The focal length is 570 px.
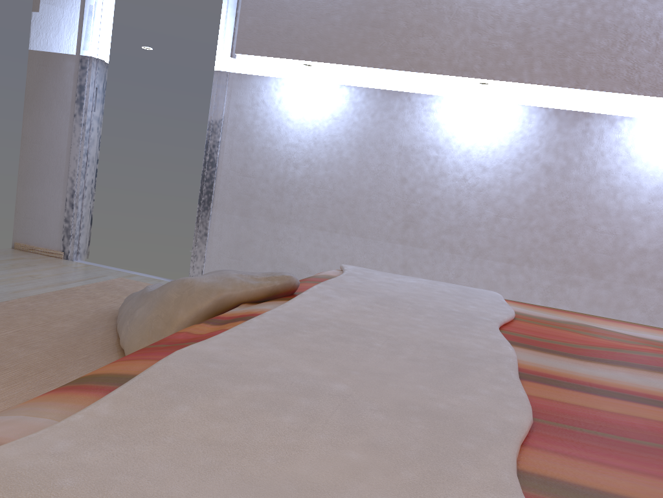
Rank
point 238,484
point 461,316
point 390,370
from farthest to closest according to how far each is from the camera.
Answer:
point 461,316
point 390,370
point 238,484

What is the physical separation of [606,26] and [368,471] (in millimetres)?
2748

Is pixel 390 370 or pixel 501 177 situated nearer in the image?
pixel 390 370

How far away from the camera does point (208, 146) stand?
3452 millimetres

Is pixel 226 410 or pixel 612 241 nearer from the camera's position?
pixel 226 410

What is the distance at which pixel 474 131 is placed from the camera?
3063 mm

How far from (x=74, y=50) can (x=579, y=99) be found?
119 inches

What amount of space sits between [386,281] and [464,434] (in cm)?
100

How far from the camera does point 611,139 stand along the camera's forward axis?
2898 mm

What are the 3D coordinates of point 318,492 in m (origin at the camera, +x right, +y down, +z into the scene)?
(-0.01, 0.21, 0.50)

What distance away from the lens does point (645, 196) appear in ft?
9.44

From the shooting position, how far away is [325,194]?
3.30 metres

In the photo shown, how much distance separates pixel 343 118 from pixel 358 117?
9cm

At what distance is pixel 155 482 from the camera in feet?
1.58

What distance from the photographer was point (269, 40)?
3080 mm

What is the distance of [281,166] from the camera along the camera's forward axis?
3.35 m

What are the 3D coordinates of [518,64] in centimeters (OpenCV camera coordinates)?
(90, -89, 277)

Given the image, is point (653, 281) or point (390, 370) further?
point (653, 281)

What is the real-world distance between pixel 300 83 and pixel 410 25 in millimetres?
720

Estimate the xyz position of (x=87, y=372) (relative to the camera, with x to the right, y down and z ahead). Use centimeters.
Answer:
(-51, 26, 120)

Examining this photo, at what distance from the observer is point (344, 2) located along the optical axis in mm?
2962

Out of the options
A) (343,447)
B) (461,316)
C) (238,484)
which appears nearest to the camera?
(238,484)

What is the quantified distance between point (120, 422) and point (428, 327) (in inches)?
28.4
